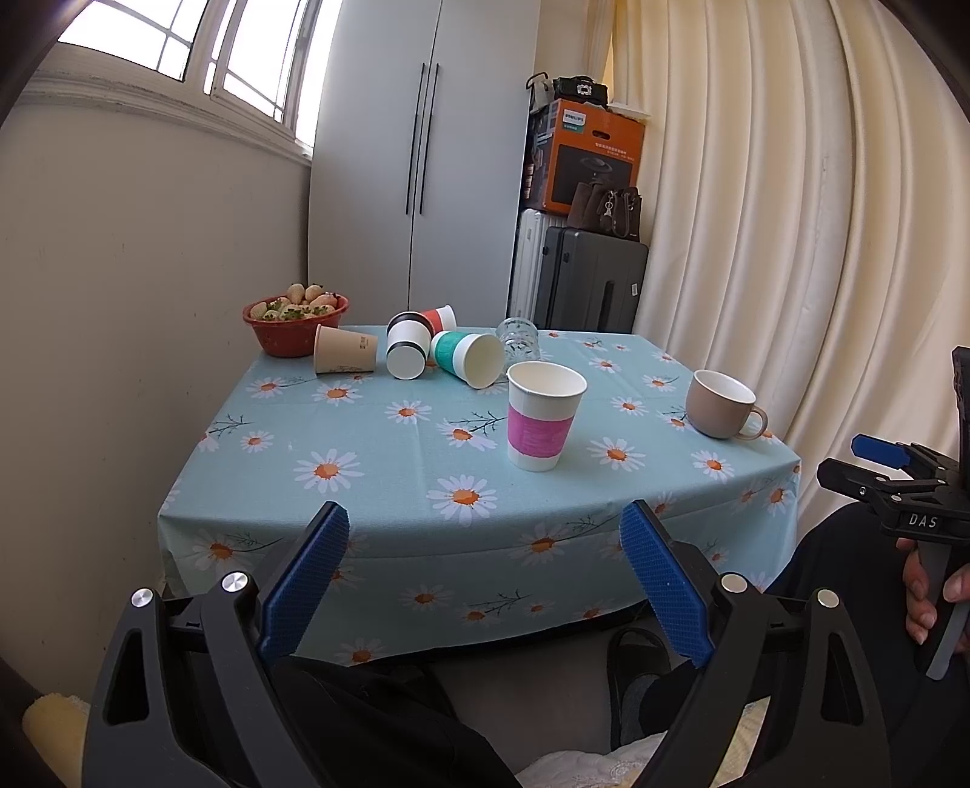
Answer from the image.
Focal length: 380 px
With fake shallow focus locked on the nearest part of the scene, which of the waxy pink-banded paper cup at pixel <542, 419> or the red cup at pixel <441, 316> would look softer?
=> The red cup
Suppose the kraft cup at pixel <344, 350> stays put and the waxy pink-banded paper cup at pixel <542, 419> gets nudged toward it. Seen from the camera, does the waxy pink-banded paper cup at pixel <542, 419> slide right or left?
=> Left
